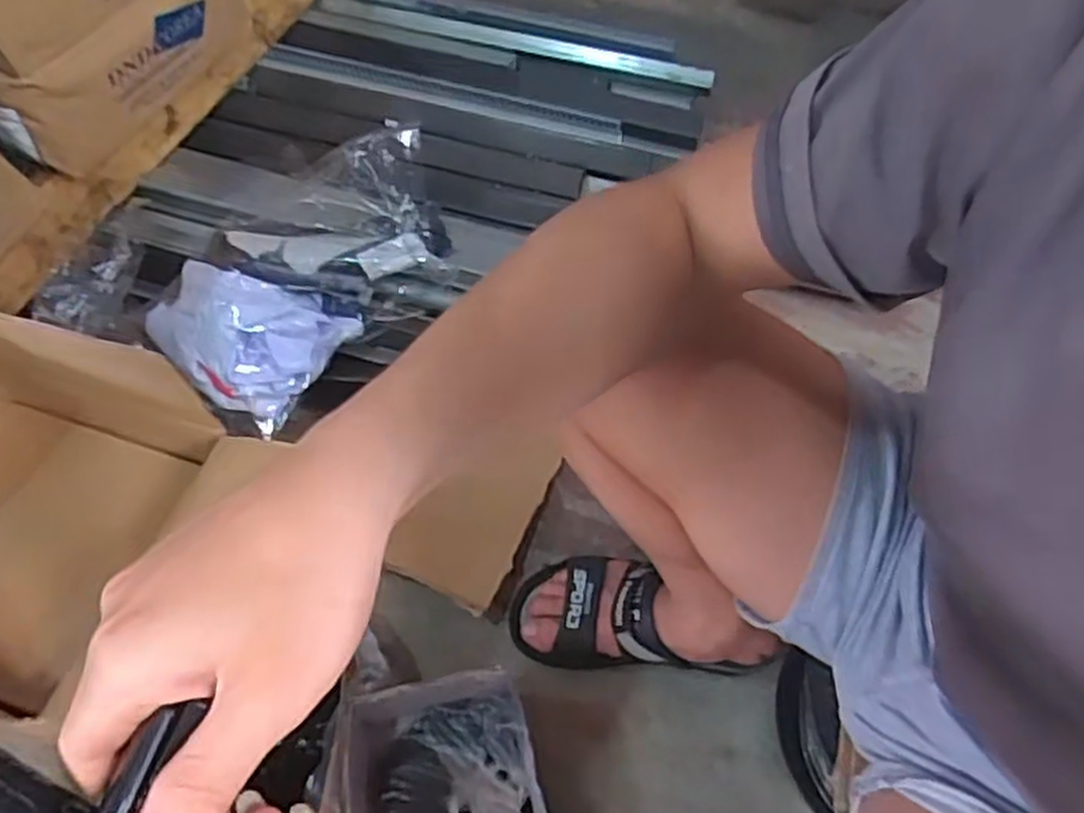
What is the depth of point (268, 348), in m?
0.818
